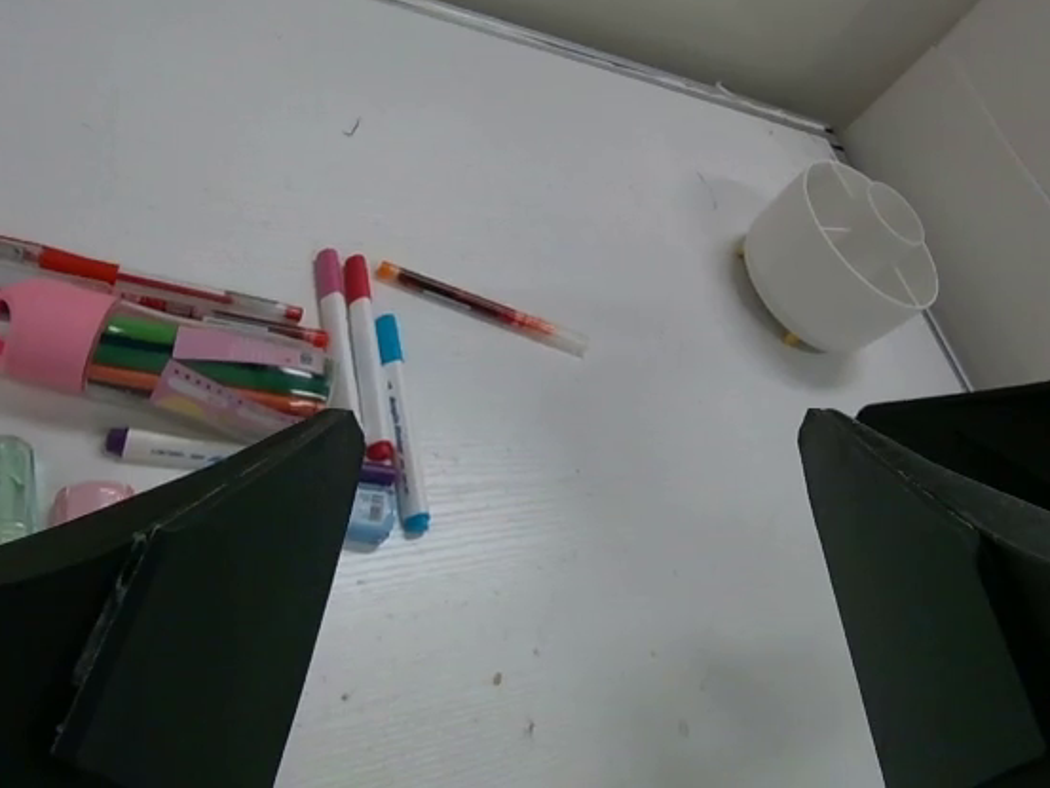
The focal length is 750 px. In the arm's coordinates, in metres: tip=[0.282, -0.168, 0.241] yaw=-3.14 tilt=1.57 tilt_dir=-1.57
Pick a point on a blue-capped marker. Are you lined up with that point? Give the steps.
Blue-capped marker: at (409, 479)
Spot straight below the gripper: (299, 688)
Error right in the picture ~ 0.026 m
Error up in the picture ~ 0.099 m
Picture right, in the arm's axes = (cos(yaw), sin(yaw)) = (cos(-3.14), sin(-3.14)) = (-1.000, -0.002)
Picture up, in the arm's axes = (-sin(yaw), cos(yaw)) = (0.002, -1.000)
Move = error right * picture right + error up * picture up = 0.026 * (-1.000, -0.002) + 0.099 * (0.002, -1.000) = (-0.026, -0.099) m
Goal = tip + move = (0.282, -0.168) + (-0.026, -0.099) = (0.256, -0.267) m
Distance to move = sqrt((-0.026)**2 + (-0.099)**2) = 0.102 m
Lined up (within 0.02 m)? 0.102 >= 0.02, so no
